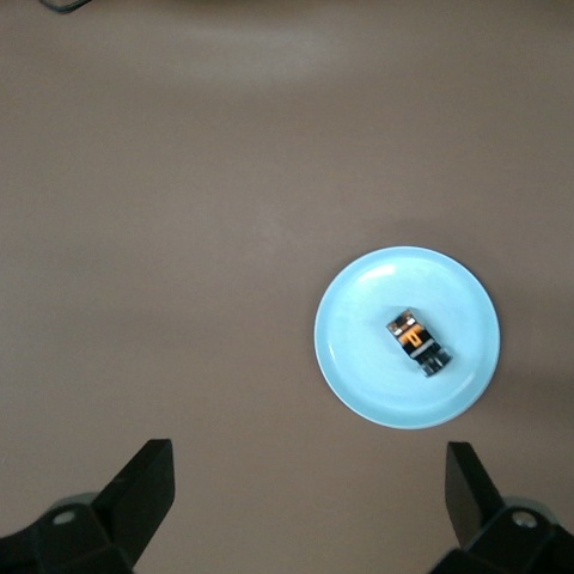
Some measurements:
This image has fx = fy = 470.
Ignore everything else; how wide is the blue plate, in millimeters? Format: JSON
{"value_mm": 186}
How far does the blue plate lie from the point of view of this shot, in millimeters? Format: JSON
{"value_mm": 491}
